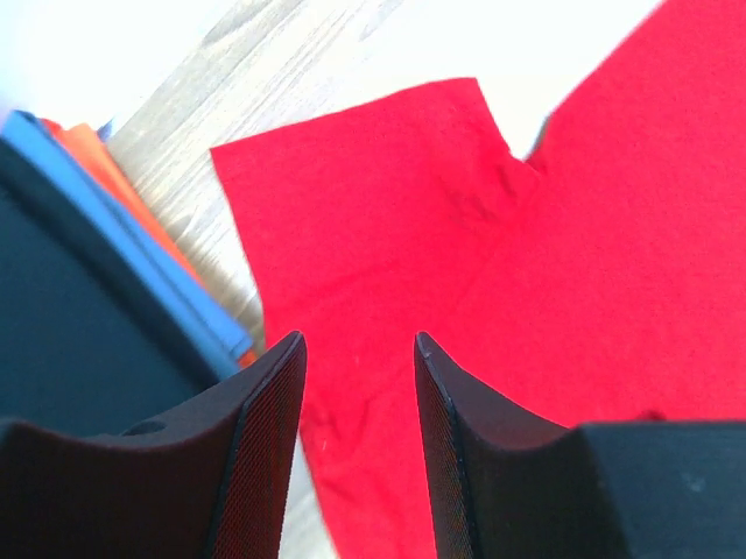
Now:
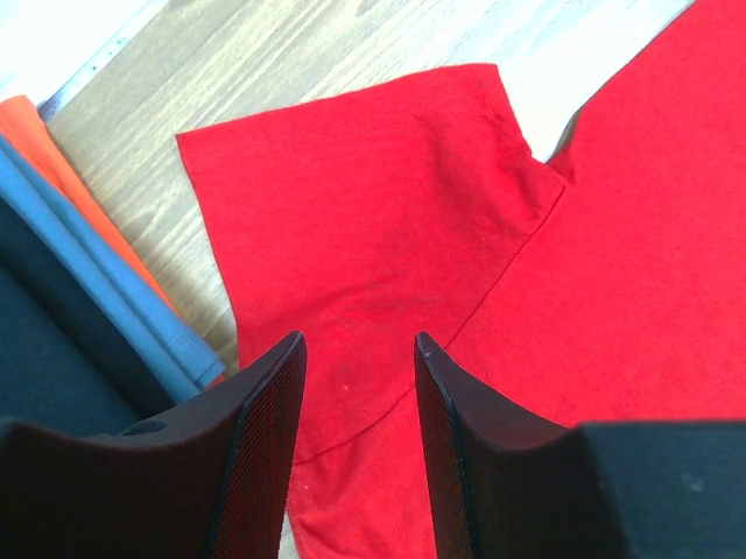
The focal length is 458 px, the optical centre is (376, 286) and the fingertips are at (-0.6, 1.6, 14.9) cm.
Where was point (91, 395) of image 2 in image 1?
[145, 360]
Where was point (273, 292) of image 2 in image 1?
[292, 278]
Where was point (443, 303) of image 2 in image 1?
[439, 283]
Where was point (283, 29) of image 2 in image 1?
[297, 57]
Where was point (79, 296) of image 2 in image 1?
[137, 284]
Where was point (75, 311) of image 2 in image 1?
[133, 294]
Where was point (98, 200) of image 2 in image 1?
[147, 206]
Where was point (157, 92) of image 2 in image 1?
[194, 114]
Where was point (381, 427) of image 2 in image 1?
[389, 394]
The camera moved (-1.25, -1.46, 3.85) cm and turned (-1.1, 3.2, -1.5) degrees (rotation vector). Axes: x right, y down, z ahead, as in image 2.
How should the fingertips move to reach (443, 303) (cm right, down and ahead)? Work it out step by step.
In image 1: (439, 283)
Lens distortion: small
Without the rotation = (439, 283) rotated by (1.1, -3.2, 1.5) degrees = (413, 276)
Parallax in x = 413 - 443 = -30 px
Pixels from centre = 413 - 376 = 37 px
Depth = (focal length × move right - pixels from centre × move ahead) / parallax = (458 × (-1.25) - 37 × 3.85) / (-30) = (-572.5 - 142.45) / (-30) = -714.95 / (-30) = 23.8 cm
Right of the camera = (x - centre x) × depth / focal length = (443 - 376) × 23.8 / 458 = 3.5 cm
Down from the camera = (y - centre y) × depth / focal length = (303 - 286) × 23.8 / 458 = 0.9 cm
Offset = (right, down, depth) - fingertips = (3.5, 0.9, 23.8) - (-0.6, 1.6, 14.9) = (4.1, -0.7, 8.9) cm
Between the fingers? no
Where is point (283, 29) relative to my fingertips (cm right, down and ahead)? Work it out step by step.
In image 1: (297, 57)
Lens distortion: small
Without the rotation = (297, 57) rotated by (1.1, -3.2, 1.5) degrees = (276, 41)
Parallax in y = 41 - 29 = 12 px
Pixels from centre = 41 - 286 = -245 px
Depth = (focal length × move down - pixels from centre × move ahead) / parallax = (458 × (-1.46) - (-245) × 3.85) / 12 = (-668.68 - (-943.25)) / 12 = 274.57 / 12 = 22.9 cm
Right of the camera = (x - centre x) × depth / focal length = (283 - 376) × 22.9 / 458 = -4.6 cm
Down from the camera = (y - centre y) × depth / focal length = (29 - 286) × 22.9 / 458 = -12.8 cm
Offset = (right, down, depth) - fingertips = (-4.6, -12.8, 22.9) - (-0.6, 1.6, 14.9) = (-4.0, -14.4, 8.0) cm
Between the fingers? no
